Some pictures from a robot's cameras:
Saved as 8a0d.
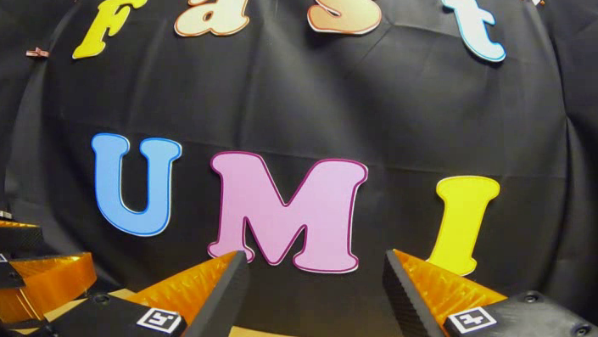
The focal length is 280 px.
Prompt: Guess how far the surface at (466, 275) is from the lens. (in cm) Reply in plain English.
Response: The depth is 55.6 cm.

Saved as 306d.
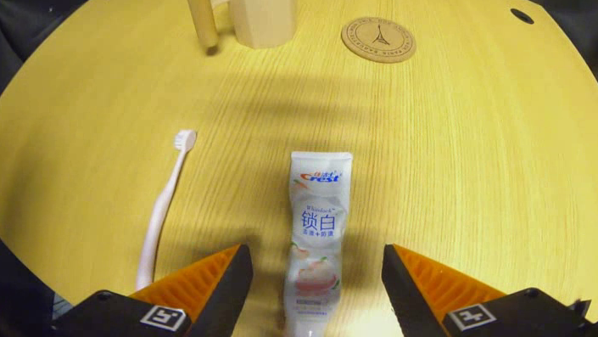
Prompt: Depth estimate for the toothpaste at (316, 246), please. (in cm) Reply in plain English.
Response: Its depth is about 16.8 cm.

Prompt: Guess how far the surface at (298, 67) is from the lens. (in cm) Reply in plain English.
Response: I'd say 26.2 cm.

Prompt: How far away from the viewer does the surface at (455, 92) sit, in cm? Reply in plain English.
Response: The depth is 24.0 cm.

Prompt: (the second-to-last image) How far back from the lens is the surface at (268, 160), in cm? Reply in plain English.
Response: That's 61.3 cm.

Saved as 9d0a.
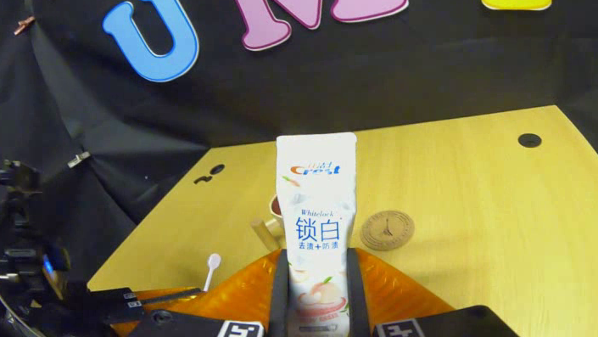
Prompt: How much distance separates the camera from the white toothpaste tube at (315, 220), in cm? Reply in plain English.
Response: 13.0 cm from the camera.

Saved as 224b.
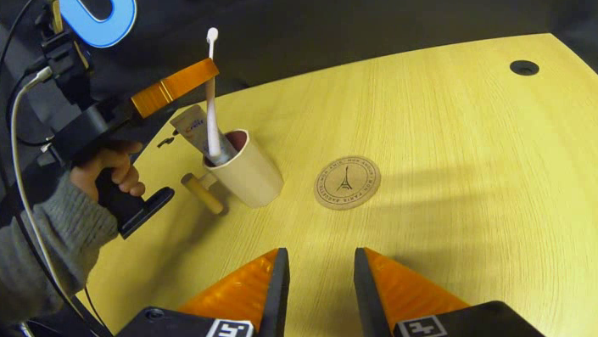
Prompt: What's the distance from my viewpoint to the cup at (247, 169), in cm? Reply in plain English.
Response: It's roughly 34.8 cm from the lens.

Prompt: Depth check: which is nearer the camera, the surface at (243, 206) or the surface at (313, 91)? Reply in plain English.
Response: The surface at (243, 206) is nearer.

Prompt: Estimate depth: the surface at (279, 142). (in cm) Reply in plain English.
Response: It's 48.5 cm away.

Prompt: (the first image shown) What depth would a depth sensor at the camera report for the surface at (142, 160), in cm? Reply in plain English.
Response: Looks like 64.2 cm.

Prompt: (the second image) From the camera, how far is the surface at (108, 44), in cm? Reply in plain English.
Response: 31.2 cm or so.

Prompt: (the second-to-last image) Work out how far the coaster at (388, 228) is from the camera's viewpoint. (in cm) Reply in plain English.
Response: That's 42.9 cm.

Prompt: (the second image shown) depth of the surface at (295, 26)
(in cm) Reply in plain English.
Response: Roughly 27.6 cm from the viewpoint.

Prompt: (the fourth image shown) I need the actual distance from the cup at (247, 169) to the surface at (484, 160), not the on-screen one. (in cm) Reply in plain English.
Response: Straight line: 29.7 cm.

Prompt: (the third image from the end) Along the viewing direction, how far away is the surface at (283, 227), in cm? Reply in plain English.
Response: Its depth is about 19.7 cm.

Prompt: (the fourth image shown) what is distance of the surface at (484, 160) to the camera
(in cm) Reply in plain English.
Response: 27.0 cm.

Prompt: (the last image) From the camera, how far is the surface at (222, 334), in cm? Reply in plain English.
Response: Somewhere near 7.3 cm.

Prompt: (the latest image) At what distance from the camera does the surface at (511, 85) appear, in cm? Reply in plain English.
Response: It's roughly 31.2 cm from the lens.

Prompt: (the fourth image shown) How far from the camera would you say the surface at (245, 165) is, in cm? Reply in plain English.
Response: The depth is 34.4 cm.

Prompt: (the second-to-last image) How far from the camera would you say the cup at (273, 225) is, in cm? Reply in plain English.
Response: I'd estimate 45.9 cm.

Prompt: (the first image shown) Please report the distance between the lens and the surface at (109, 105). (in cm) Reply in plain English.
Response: Approximately 63.9 cm.

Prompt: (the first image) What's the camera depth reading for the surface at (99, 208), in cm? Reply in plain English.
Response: It's about 64.6 cm away.

